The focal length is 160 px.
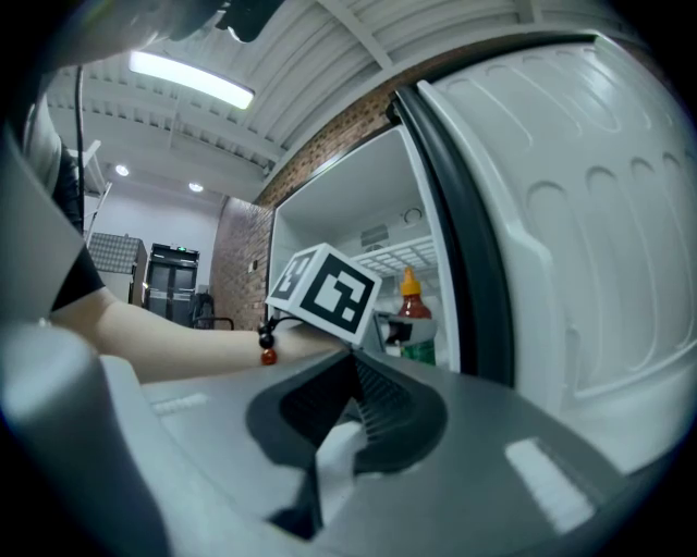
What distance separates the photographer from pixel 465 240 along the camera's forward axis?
0.10m

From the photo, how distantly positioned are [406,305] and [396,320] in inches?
3.43

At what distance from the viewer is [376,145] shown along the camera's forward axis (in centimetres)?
25.4

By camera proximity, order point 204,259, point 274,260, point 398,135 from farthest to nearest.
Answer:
point 204,259 → point 274,260 → point 398,135

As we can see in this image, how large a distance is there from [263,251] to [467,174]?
5.481 feet

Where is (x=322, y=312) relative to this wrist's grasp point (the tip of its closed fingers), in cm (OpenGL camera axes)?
(-1.3, 2.1, -1.5)

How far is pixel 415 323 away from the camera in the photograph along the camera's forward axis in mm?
173

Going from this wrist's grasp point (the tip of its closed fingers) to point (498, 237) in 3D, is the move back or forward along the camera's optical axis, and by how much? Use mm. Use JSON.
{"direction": "back", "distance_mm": 19}

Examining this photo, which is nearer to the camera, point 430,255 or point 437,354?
point 430,255

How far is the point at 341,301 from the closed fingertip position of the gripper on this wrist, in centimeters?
3.6

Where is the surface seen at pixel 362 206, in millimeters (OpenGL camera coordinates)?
(33, 169, -417)

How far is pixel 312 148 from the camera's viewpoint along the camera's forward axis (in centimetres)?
120.1

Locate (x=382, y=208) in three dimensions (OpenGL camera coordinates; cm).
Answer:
(8.9, 16.6, -42.2)

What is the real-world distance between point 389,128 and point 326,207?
0.25 meters

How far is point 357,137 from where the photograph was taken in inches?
33.62

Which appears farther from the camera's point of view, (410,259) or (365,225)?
(365,225)

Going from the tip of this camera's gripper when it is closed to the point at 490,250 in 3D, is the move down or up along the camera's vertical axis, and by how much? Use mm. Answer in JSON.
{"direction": "up", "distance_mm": 66}

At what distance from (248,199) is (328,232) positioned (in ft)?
7.23

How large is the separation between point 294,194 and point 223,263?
11.648ft

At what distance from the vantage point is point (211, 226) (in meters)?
4.46

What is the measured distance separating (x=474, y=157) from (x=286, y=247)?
1.398ft

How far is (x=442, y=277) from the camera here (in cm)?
16.0

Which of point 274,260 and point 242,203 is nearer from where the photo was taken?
point 274,260

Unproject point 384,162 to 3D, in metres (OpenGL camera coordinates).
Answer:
(0.069, 0.212, -0.287)

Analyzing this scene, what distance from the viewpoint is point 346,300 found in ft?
0.43

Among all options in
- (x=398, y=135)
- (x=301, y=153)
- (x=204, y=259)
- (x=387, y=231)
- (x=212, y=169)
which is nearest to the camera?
(x=398, y=135)

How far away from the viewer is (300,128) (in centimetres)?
144.1
